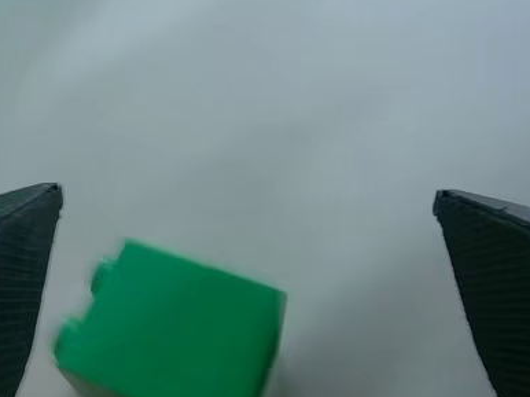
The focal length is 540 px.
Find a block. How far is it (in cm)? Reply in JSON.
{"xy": [172, 349], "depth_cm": 10.7}
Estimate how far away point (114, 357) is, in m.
0.106
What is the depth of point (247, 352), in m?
0.106
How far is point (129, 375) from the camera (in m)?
0.104
